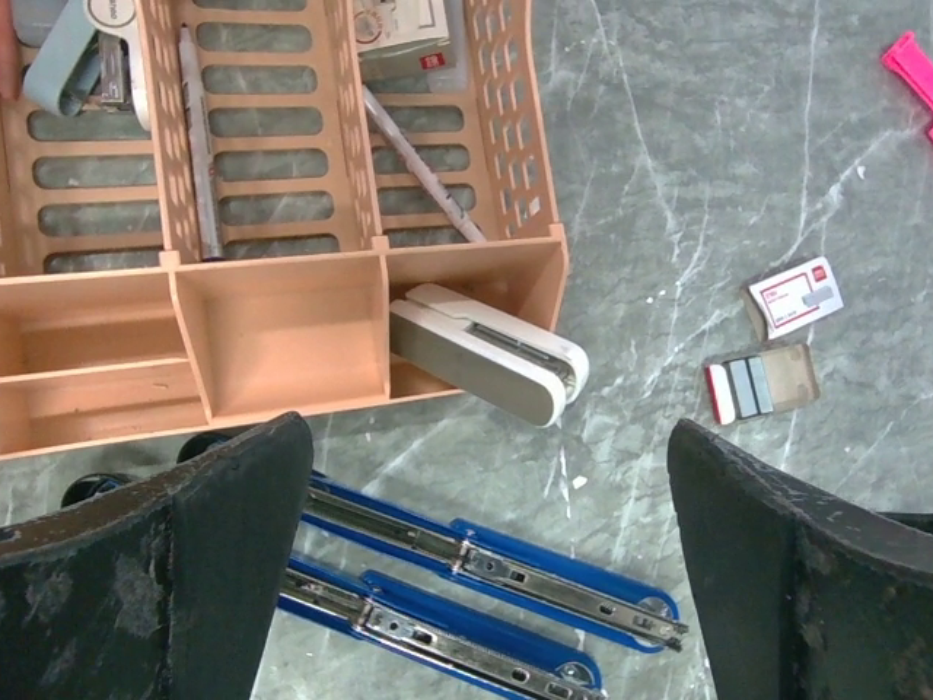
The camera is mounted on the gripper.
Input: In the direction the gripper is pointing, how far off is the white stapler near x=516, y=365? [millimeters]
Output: 96 millimeters
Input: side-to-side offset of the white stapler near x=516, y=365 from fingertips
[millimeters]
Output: right by 7 millimeters
